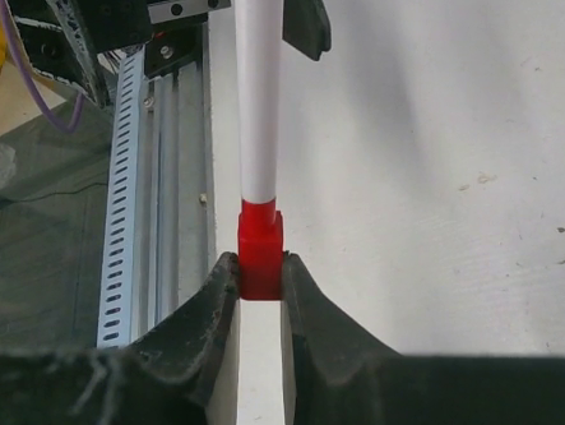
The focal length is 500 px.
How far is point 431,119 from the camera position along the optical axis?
34.5 cm

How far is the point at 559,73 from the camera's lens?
0.315 metres

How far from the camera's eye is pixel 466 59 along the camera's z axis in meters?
0.349

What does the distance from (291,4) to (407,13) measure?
215 millimetres

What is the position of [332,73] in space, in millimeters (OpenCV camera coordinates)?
(40, -113, 403)

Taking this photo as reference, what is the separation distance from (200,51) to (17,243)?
29.4 cm

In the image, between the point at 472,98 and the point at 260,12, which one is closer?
the point at 260,12

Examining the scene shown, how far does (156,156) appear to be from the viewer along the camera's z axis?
0.471 metres

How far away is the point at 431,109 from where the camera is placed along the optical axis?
0.348 m

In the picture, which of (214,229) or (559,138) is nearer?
(559,138)

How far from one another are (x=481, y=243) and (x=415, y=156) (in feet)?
0.248

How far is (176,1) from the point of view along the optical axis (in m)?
0.250

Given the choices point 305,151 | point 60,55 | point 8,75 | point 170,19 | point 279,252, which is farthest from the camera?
point 8,75

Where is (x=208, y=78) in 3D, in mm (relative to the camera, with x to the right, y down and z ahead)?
(-71, -129, 476)

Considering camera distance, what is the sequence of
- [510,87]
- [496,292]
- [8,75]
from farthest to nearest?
1. [8,75]
2. [510,87]
3. [496,292]

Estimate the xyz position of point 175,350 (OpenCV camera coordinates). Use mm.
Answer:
(-17, 22, 79)

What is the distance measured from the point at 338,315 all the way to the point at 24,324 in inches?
18.91

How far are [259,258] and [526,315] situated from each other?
0.672 ft

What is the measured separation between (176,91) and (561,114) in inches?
13.57

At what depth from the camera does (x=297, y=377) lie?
0.077 metres

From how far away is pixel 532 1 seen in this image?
0.341m

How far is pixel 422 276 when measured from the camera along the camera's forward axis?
0.309 metres
